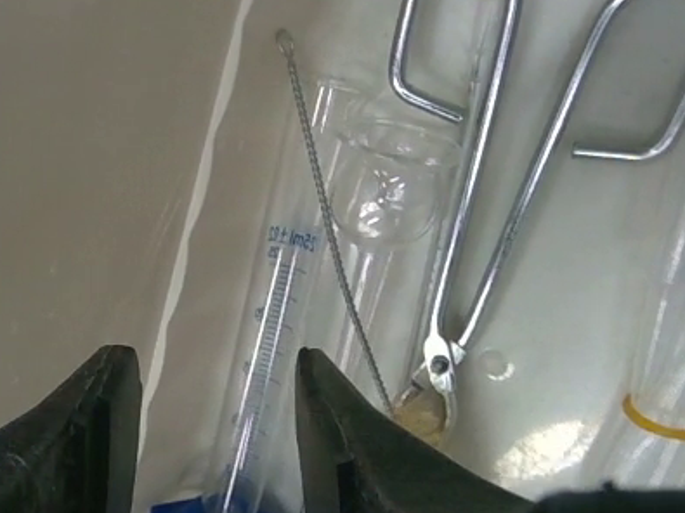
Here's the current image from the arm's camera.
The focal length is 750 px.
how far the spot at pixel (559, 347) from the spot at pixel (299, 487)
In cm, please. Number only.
11
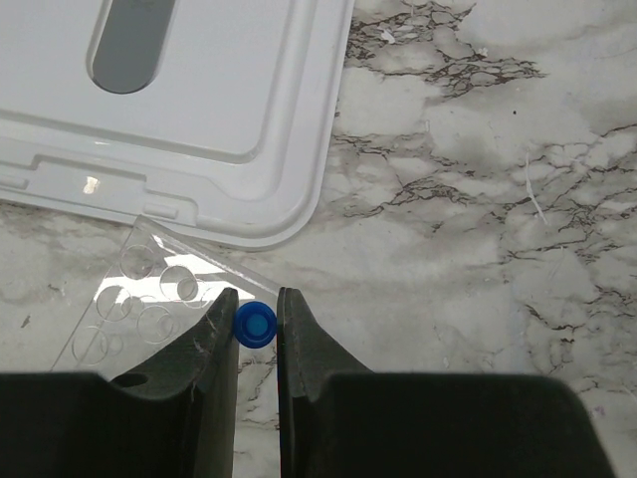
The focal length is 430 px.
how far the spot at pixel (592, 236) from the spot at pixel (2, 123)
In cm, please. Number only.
31
